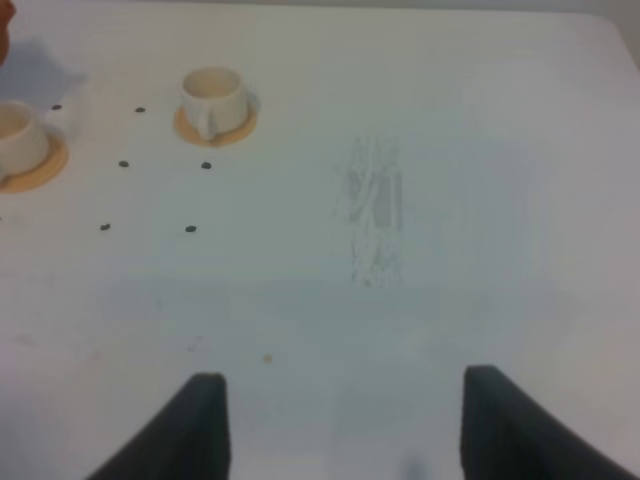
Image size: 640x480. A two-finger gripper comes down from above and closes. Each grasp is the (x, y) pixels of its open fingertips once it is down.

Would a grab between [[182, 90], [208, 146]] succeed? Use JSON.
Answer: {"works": true}

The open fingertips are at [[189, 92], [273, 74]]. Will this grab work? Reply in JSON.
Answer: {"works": false, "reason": "slips"}

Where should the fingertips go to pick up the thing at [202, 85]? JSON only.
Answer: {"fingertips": [[172, 115], [260, 104]]}

